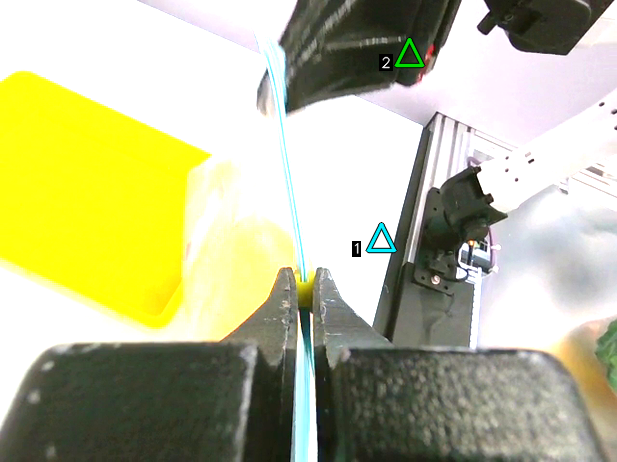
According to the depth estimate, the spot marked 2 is 0.189m from the camera.
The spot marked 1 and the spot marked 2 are 0.446m apart.
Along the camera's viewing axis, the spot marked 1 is 0.619m out.
